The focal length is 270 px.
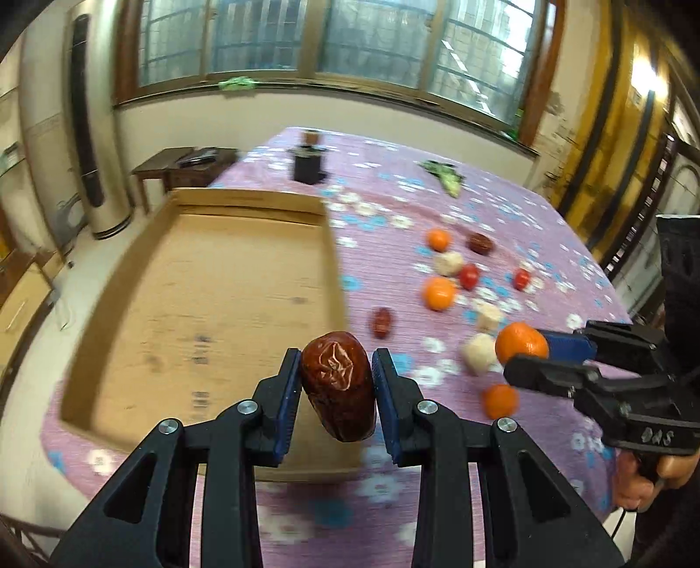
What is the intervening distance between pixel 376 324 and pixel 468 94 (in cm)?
168.7

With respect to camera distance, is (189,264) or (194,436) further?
(189,264)

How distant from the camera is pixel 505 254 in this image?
35.6 cm

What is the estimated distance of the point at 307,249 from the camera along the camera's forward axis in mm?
305

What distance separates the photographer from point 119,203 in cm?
133.7

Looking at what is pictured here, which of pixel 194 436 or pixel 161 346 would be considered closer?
pixel 194 436

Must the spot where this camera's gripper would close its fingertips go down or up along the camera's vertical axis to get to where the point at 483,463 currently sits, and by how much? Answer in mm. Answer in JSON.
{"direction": "down", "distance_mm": 20}

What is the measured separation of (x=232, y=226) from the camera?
30.6 centimetres

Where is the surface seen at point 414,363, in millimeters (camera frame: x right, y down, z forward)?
(68, 67, 222)

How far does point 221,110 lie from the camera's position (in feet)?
3.860

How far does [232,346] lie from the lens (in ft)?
0.652

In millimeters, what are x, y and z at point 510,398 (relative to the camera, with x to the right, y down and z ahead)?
(146, 94, 178)

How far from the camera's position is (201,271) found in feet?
0.808

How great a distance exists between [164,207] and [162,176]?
3.924 feet

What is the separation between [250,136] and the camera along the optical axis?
129.3 cm

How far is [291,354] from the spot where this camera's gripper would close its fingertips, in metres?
0.028

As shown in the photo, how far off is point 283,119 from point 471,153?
1.036 metres

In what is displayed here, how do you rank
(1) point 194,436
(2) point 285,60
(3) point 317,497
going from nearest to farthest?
1. (1) point 194,436
2. (3) point 317,497
3. (2) point 285,60

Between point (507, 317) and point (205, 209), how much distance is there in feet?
1.321

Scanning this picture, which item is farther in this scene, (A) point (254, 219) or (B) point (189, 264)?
(A) point (254, 219)

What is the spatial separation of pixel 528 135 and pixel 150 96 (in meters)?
2.280

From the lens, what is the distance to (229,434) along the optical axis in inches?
2.46

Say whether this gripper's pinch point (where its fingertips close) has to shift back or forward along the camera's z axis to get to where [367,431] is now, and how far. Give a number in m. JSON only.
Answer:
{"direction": "back", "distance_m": 0.026}

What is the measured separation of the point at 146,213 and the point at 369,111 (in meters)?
1.387

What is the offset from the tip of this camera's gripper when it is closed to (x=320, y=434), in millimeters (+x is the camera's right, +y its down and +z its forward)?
(-11, 67, 36)

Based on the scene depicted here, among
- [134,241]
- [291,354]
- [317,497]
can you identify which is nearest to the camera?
[291,354]

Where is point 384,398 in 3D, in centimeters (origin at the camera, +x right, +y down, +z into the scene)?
(1.7, 3.9, 8.7)
